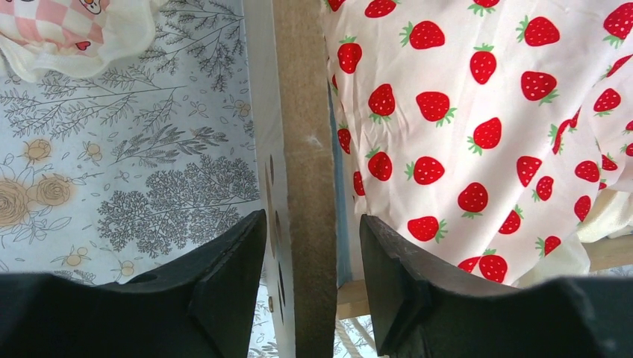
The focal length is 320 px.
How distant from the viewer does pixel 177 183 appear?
0.316 meters

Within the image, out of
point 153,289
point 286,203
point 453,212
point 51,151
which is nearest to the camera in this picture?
point 153,289

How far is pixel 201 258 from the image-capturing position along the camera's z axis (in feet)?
0.297

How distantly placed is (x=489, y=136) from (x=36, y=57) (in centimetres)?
30.1

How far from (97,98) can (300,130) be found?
0.999 feet

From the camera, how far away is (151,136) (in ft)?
1.012

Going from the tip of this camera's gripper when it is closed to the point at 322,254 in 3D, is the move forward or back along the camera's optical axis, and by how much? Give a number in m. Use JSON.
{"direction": "back", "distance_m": 0.064}

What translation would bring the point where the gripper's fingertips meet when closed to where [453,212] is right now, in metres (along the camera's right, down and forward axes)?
(0.080, -0.002, 0.036)

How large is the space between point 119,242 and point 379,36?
0.967 feet

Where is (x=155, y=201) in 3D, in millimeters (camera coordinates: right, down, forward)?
(-159, 19, 312)

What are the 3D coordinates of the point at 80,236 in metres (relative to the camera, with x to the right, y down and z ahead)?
(-0.225, 0.051, 0.299)

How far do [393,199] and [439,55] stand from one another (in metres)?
0.083

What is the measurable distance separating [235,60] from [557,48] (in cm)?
26.5

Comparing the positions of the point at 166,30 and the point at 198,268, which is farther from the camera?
the point at 166,30

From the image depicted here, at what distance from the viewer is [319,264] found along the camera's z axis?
0.086 m

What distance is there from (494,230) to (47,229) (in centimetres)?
37.0

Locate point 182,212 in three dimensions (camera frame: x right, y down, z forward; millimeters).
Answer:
(-135, 29, 318)

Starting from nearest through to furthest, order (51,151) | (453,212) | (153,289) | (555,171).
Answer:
(153,289)
(453,212)
(555,171)
(51,151)

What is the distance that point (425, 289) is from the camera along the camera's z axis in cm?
6.5

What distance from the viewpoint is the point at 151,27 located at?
260 millimetres

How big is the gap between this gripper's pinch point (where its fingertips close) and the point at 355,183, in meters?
0.063

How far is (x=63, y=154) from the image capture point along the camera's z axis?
0.963 ft

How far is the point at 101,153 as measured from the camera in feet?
0.985

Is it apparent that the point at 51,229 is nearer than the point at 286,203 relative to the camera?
No

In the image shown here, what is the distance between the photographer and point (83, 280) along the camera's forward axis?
30.1 centimetres

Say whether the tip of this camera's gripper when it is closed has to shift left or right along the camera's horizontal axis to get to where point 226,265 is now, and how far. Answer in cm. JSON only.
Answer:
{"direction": "left", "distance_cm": 2.2}
